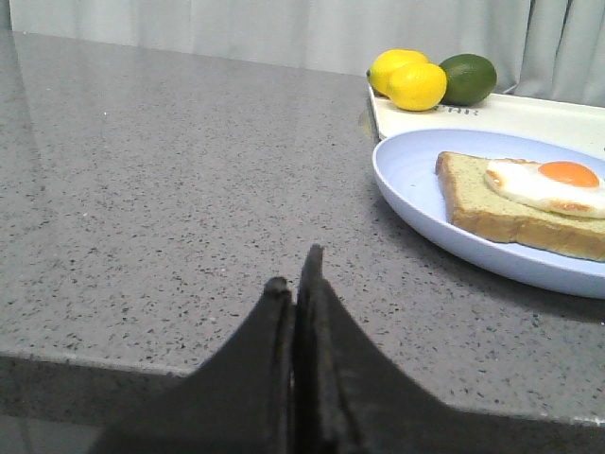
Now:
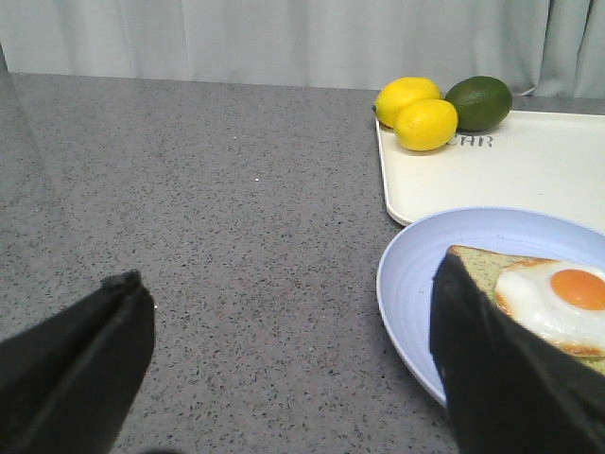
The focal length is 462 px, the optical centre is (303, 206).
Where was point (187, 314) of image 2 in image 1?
[180, 182]
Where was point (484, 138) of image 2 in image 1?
[470, 110]
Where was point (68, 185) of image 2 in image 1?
[65, 99]
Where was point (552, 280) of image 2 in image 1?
[542, 167]
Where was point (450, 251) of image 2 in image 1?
[441, 155]
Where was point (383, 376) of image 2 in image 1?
[375, 234]
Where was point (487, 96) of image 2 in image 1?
[474, 68]
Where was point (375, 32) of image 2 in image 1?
[371, 21]
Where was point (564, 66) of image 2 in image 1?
[543, 67]
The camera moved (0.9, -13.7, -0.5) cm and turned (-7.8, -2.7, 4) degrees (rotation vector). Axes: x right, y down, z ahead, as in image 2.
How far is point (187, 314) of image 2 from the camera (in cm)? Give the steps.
In image 1: (180, 182)
Lens distortion: small
Without the rotation = (180, 182) rotated by (7.8, 2.7, -4) degrees = (198, 127)
Parallax in y = 127 − 314 = -187 px
Pixels from centre = 127 − 206 = -79 px
Depth = (focal length × move down − pixels from centre × move ahead) ÷ parallax = (462 × (-13.7) − (-79) × (-0.5)) ÷ (-187) = (-6329.4 − 39.5) ÷ (-187) = -6368.9 ÷ (-187) = 34.1 cm
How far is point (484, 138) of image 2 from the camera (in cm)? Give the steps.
In image 1: (470, 110)
Lens distortion: small
Without the rotation = (470, 110) rotated by (7.8, 2.7, -4) degrees = (493, 26)
Parallax in y = 26 − 138 = -112 px
Pixels from centre = 26 − 206 = -180 px
Depth = (focal length × move down − pixels from centre × move ahead) ÷ parallax = (462 × (-13.7) − (-180) × (-0.5)) ÷ (-112) = (-6329.4 − 90) ÷ (-112) = -6419.4 ÷ (-112) = 57.3 cm
